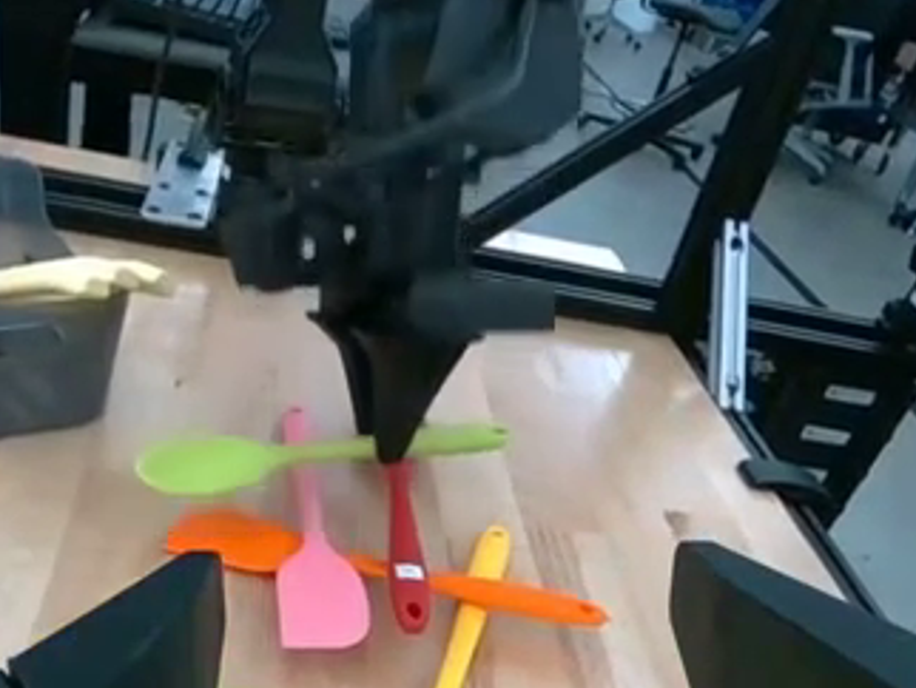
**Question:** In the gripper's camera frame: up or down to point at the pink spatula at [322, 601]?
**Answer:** Head down to aim at the pink spatula at [322, 601].

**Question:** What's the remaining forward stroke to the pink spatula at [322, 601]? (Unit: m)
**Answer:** 0.246 metres in the pointing direction.

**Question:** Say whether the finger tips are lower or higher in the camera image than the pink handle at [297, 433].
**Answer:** In the camera image, the finger tips appear lower than the pink handle at [297, 433].

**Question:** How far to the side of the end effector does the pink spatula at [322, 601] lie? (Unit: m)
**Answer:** It comes to 0.026 metres to the left.

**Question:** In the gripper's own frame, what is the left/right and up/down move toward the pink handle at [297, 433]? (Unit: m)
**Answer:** The alignment correction needed for the pink handle at [297, 433] in gripper coordinates is 0.045 metres to the left and 0.129 metres down.

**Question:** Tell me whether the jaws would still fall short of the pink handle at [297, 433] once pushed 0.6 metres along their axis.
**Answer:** no

